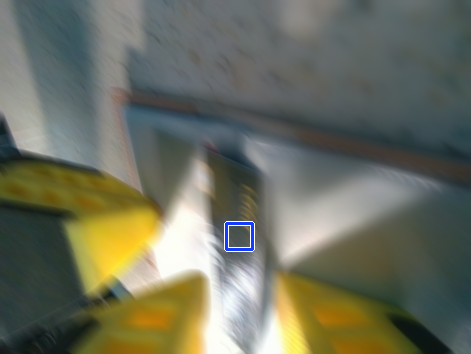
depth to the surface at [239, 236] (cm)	9.5
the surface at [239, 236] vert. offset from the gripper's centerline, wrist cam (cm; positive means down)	-1.3
